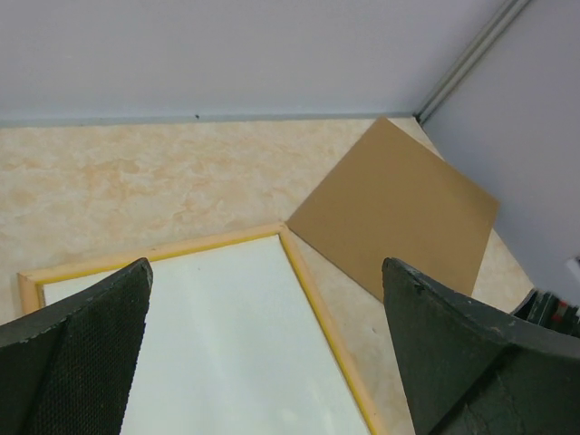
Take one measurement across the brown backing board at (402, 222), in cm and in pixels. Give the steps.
Actual size ≈ 30.5 cm
Opposite edges: (333, 169), (475, 278)
Size in pixels = √((475 - 333)² + (278 - 169)²) = 179 px
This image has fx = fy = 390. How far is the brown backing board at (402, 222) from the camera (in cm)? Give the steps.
Depth = focal length × actual size / size in pixels = 390 × 30.5 / 179 = 66.5 cm
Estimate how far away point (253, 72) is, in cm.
64.4
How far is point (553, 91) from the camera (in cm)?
69.3
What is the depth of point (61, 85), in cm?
53.3
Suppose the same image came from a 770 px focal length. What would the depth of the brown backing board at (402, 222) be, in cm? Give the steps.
Depth = focal length × actual size / size in pixels = 770 × 30.5 / 179 = 131.2 cm
